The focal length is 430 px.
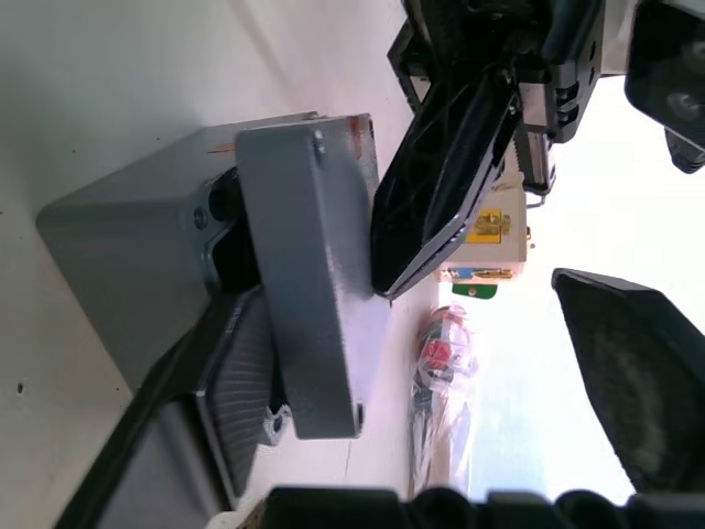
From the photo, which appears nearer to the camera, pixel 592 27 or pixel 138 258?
pixel 138 258

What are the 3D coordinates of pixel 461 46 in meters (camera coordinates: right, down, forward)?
(0.032, -0.064, 0.128)

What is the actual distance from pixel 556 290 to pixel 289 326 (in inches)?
2.47

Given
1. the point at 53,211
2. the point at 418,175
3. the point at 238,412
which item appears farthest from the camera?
the point at 418,175

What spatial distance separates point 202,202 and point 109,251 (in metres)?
0.02

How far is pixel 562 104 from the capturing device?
0.12 metres

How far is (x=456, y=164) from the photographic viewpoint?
11.7 centimetres

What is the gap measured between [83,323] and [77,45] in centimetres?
7.1

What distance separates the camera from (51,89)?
10.1 cm

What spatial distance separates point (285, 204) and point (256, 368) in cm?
3.2

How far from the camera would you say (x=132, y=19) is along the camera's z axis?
12.5 centimetres

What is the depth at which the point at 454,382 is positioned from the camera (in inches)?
19.38

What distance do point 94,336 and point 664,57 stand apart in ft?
0.54

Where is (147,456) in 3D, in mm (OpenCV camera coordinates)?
(-27, 25, 56)

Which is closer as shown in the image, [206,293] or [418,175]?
[206,293]

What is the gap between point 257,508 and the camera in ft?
0.60

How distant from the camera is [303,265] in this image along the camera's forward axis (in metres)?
0.09

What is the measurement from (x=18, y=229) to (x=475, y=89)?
11.9cm

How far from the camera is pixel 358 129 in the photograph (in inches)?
4.29

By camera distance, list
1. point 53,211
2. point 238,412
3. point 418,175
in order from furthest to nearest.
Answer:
point 418,175 → point 53,211 → point 238,412

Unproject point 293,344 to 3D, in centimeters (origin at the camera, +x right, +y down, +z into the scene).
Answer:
(-1.3, 1.7, 9.2)

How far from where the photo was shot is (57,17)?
104 millimetres

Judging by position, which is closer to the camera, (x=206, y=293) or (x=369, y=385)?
(x=206, y=293)
